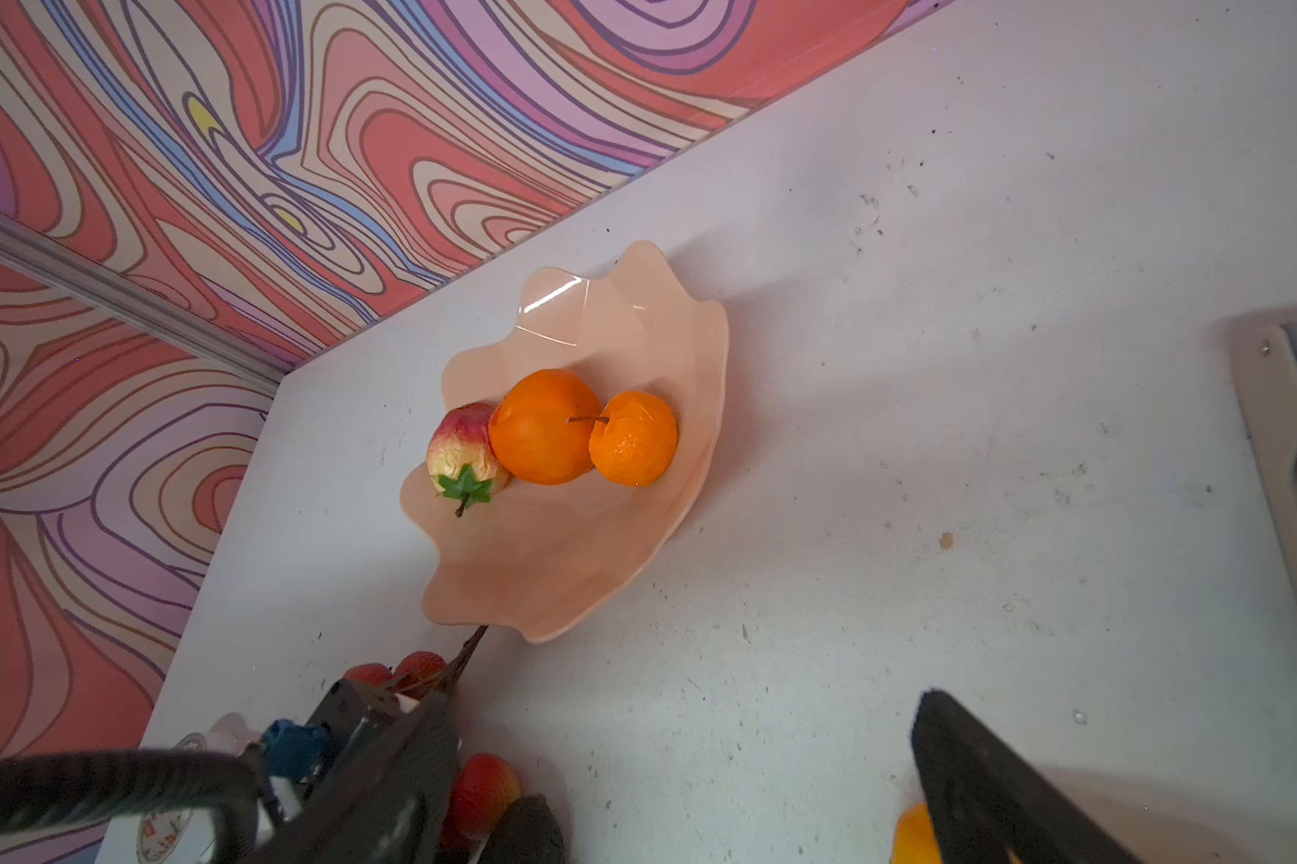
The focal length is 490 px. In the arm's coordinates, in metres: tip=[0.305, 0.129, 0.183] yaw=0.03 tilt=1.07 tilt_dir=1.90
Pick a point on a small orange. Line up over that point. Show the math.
Small orange: at (536, 435)
Going straight down, the gripper lands at: (852, 729)
Gap right in the image ≈ -0.153 m
Gap up in the image ≈ 0.155 m
Image right, in the arm's axes = (cos(yaw), sin(yaw)) = (cos(0.03), sin(0.03)) = (1.000, 0.030)
Image up, in the arm's axes = (-sin(yaw), cos(yaw)) = (-0.030, 1.000)
Move = gap right · image right + gap up · image up = -0.153 · (1.000, 0.030) + 0.155 · (-0.030, 1.000) = (-0.158, 0.150) m
Goal = tip + move = (0.305, 0.129) + (-0.158, 0.150) = (0.147, 0.279) m
Distance to move = √((-0.158)² + 0.150²) = 0.218 m
Lined up before moving (within 0.02 m)? 0.218 ≥ 0.02, so no
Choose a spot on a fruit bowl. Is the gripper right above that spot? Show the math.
Fruit bowl: at (541, 552)
Going straight down, the gripper lands at: (852, 729)
Gap right in the image ≈ -0.180 m
Gap up in the image ≈ 0.100 m
Image right, in the arm's axes = (cos(yaw), sin(yaw)) = (cos(0.03), sin(0.03)) = (1.000, 0.030)
Image up, in the arm's axes = (-sin(yaw), cos(yaw)) = (-0.030, 1.000)
Move = gap right · image right + gap up · image up = -0.180 · (1.000, 0.030) + 0.100 · (-0.030, 1.000) = (-0.183, 0.095) m
Goal = tip + move = (0.305, 0.129) + (-0.183, 0.095) = (0.122, 0.224) m
Distance to move = √((-0.183)² + 0.095²) = 0.206 m
Lined up (within 0.02 m)? 0.206 ≥ 0.02, so no
